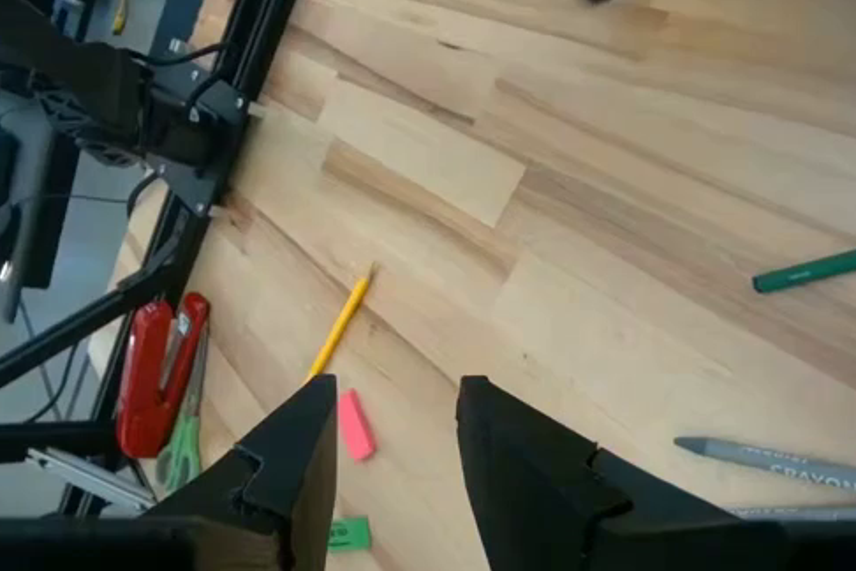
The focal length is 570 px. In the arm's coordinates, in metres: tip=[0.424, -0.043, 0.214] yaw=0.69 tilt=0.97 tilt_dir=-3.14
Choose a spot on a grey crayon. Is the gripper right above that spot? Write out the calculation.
Grey crayon: pixel (814, 471)
Where the gripper would land: (738, 406)
Error right in the image ≈ 0.023 m
Error up in the image ≈ -0.025 m
Image right, in the arm's axes = (cos(yaw), sin(yaw)) = (cos(0.69), sin(0.69)) = (0.771, 0.637)
Image up, in the arm's axes = (-sin(yaw), cos(yaw)) = (-0.637, 0.771)
Move = error right × image right + error up × image up = 0.023 × (0.771, 0.637) + (-0.025) × (-0.637, 0.771) = (0.034, -0.005) m
Goal = tip + move = (0.424, -0.043) + (0.034, -0.005) = (0.458, -0.048) m
Distance to move = √(0.034² + (-0.005)²) = 0.034 m
Lined up (within 0.02 m)? 0.034 ≥ 0.02, so no
